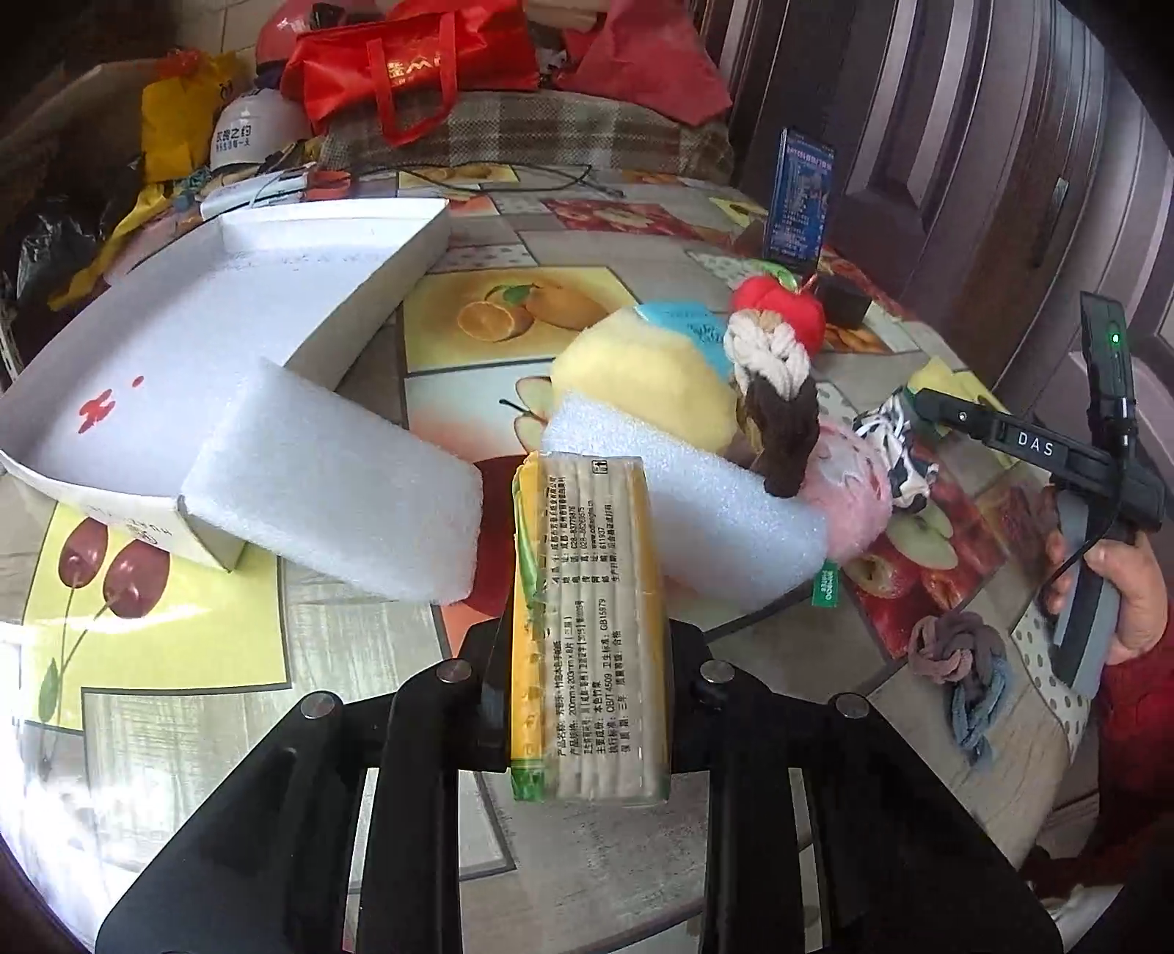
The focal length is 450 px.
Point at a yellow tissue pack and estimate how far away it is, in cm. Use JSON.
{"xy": [588, 671], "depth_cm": 7.3}
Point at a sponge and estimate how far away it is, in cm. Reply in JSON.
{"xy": [299, 472], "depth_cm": 11.3}
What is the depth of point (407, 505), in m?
0.136
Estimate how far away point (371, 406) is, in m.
0.198
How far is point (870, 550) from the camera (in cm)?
19.8
